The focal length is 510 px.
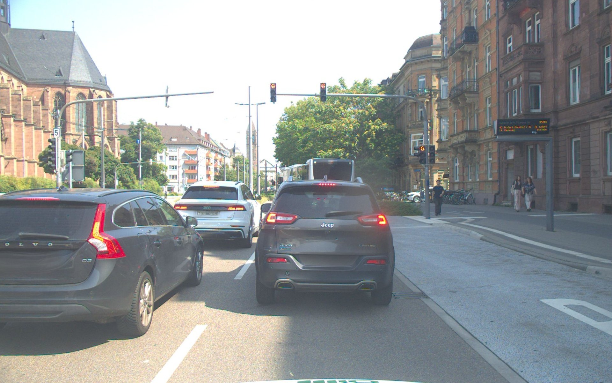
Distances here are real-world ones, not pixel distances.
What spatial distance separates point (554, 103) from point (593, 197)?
5.70 metres

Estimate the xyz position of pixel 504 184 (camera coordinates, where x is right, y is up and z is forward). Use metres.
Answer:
(12.98, 0.23, 34.62)

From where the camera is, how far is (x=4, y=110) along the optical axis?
72.7 m

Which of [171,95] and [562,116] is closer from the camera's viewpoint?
[171,95]

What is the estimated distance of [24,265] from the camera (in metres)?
4.78

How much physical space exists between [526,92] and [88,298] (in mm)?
27939

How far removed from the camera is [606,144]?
23.2 metres

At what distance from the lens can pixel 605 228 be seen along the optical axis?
1606 centimetres

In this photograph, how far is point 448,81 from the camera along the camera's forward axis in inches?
1844

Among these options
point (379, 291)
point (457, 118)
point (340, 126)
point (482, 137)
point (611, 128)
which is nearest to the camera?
point (379, 291)

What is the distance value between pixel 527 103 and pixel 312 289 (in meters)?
25.5

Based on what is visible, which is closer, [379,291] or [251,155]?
[379,291]

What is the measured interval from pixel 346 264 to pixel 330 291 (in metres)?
0.45

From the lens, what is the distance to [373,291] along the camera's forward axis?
260 inches

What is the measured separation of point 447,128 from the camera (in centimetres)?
4891

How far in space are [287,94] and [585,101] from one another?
14.1 meters

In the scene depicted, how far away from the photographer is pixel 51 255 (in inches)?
187

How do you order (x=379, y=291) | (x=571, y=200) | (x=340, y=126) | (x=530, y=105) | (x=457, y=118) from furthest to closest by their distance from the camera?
(x=340, y=126)
(x=457, y=118)
(x=530, y=105)
(x=571, y=200)
(x=379, y=291)

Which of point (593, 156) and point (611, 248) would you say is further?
point (593, 156)

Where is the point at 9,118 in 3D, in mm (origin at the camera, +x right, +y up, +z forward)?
(-42579, 9398, 72565)

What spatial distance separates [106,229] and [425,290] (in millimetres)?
4949

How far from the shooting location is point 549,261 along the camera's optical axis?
9.96 m

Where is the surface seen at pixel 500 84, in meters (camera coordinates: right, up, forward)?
(12.86, 6.73, 34.98)
